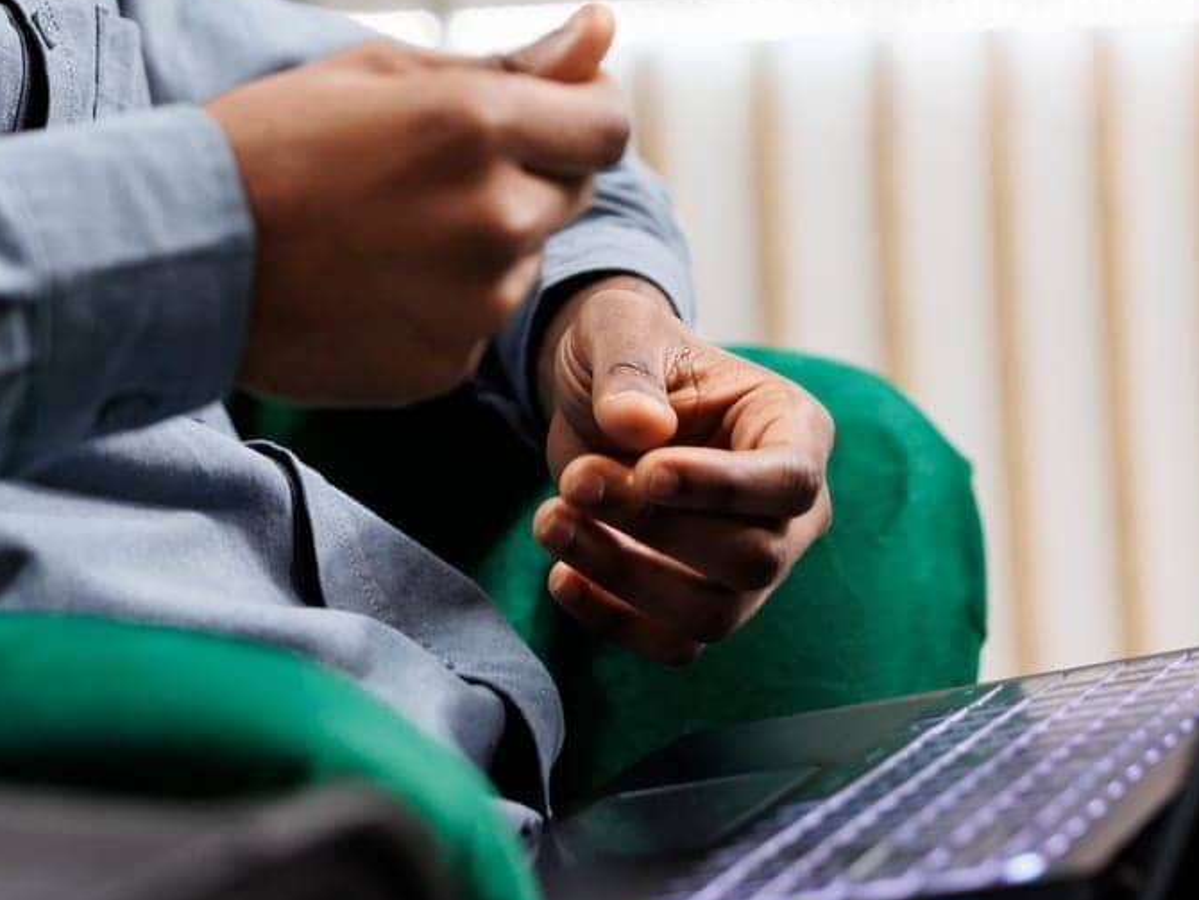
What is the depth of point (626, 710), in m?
2.44
